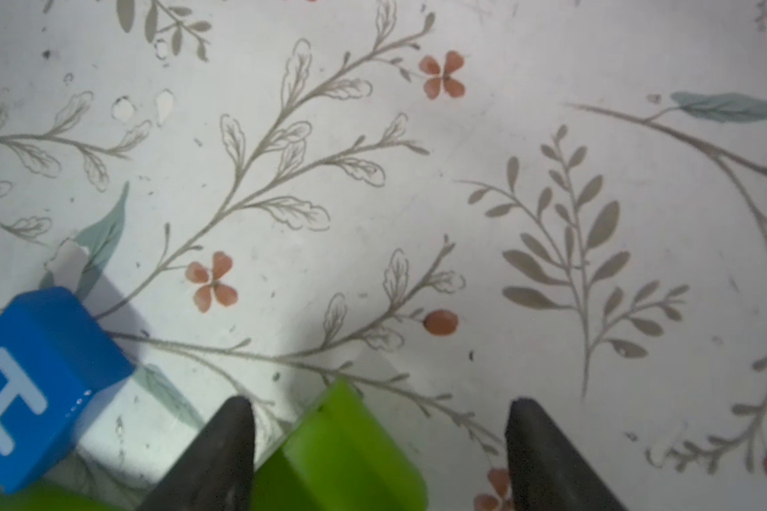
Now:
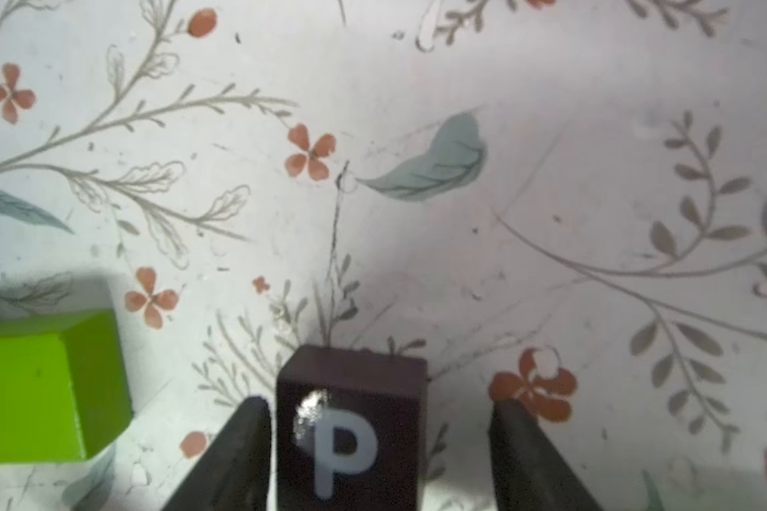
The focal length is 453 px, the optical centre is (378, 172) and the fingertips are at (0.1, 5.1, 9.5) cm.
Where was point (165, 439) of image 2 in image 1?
out of view
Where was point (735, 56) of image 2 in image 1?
out of view
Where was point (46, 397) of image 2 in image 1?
out of view
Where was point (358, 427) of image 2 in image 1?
out of view
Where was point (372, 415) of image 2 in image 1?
out of view
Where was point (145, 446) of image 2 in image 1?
out of view
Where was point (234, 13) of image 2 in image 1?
[476, 331]
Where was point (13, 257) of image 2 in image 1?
[142, 441]
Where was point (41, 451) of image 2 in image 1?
out of view
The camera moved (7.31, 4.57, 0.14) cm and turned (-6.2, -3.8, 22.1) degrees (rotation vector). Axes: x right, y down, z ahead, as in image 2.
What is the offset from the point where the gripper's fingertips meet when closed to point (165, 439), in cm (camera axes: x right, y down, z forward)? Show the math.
In image 1: out of view, so can't triangulate
Depth by eye ≈ 11.7 cm
Right of the camera ≈ -5.5 cm
Down from the camera ≈ 6.5 cm
From the fingertips = (right, down, depth) − fingertips = (-5.5, 6.5, 11.7) − (0.1, 5.1, 9.5) = (-5.6, 1.4, 2.2) cm
Between the fingers? no
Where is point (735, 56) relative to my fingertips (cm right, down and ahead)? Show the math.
In image 1: out of view, so can't triangulate
Depth by eye ≈ 8.7 cm
Right of the camera = (x − centre x) × depth / focal length = (735 − 378) × 8.7 / 453 = 6.9 cm
Down from the camera = (y − centre y) × depth / focal length = (56 − 172) × 8.7 / 453 = -2.2 cm
From the fingertips = (right, down, depth) − fingertips = (6.9, -2.2, 8.7) − (0.1, 5.1, 9.5) = (6.8, -7.3, -0.8) cm
Between the fingers? no
